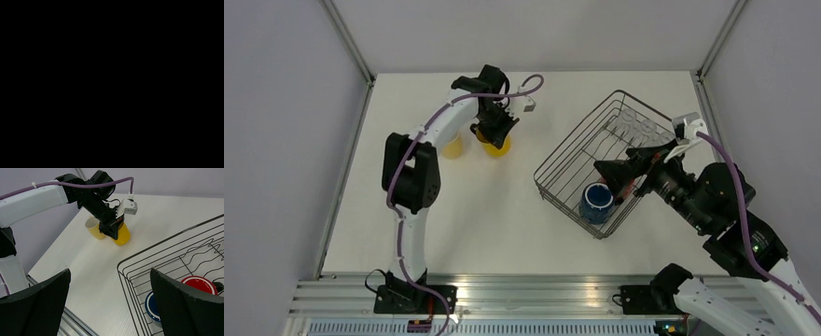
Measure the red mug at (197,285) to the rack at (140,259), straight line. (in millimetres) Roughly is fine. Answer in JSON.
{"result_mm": 247}

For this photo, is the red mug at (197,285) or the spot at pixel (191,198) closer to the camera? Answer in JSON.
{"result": "red mug at (197,285)"}

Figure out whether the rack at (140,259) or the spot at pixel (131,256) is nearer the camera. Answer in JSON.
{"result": "spot at pixel (131,256)"}

